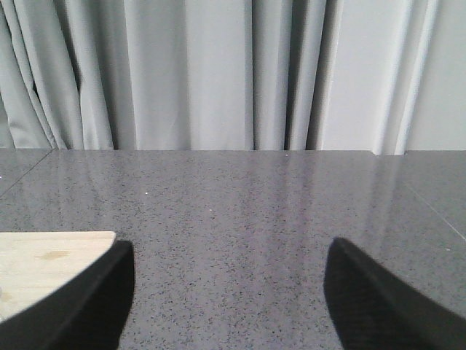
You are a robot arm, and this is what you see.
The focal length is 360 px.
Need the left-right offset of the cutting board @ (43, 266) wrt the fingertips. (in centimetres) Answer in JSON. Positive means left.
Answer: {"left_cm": 20.7}
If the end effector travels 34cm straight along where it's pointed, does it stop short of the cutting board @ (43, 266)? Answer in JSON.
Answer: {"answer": false}
